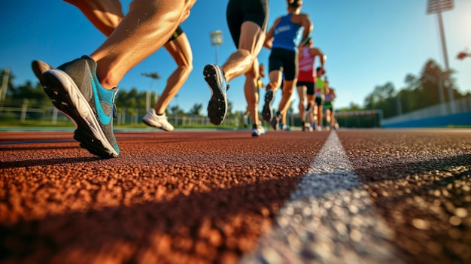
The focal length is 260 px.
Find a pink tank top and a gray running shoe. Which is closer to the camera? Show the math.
Pink tank top: at (306, 66), depth ~ 455.3 cm
Gray running shoe: at (84, 104), depth ~ 76.3 cm
Depths: 76.3 < 455.3
Closer: gray running shoe
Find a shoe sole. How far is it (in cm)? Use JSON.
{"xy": [77, 113], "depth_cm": 75.7}
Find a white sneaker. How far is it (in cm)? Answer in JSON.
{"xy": [157, 120], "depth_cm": 183.2}
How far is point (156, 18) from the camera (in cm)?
89.7
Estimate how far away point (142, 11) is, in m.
0.887
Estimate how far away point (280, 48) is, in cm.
301.5
